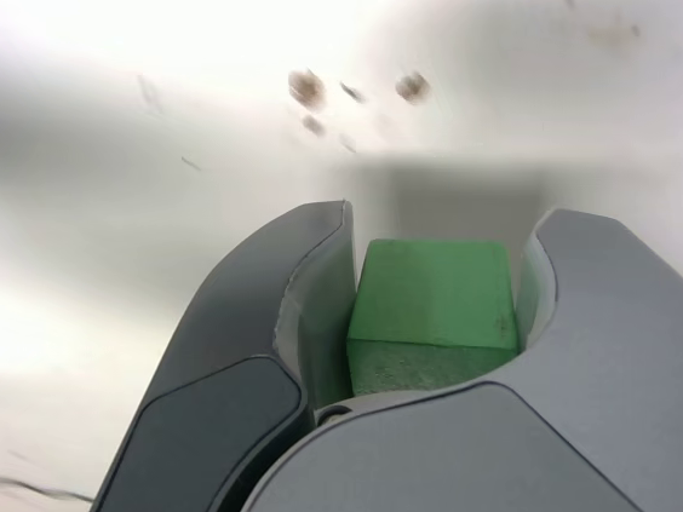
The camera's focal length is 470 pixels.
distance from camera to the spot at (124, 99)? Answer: 7.5 inches
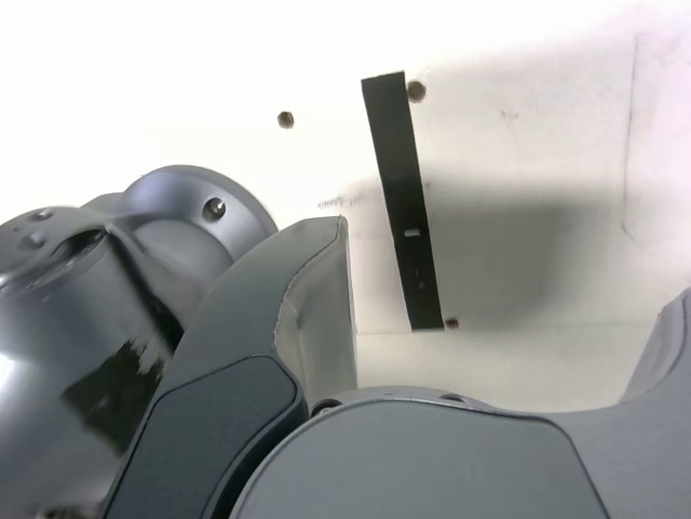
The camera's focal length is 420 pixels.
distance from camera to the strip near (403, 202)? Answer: 8.7 inches
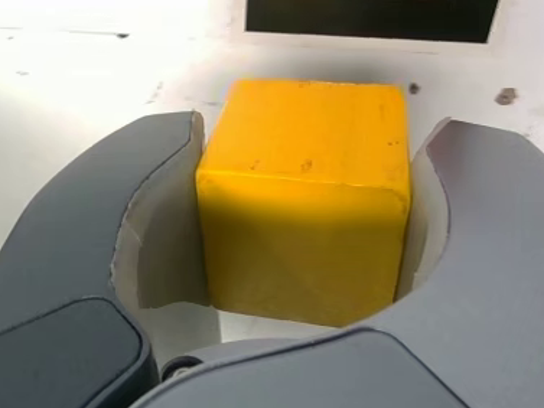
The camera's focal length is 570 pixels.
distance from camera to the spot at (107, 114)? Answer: 10.0 inches
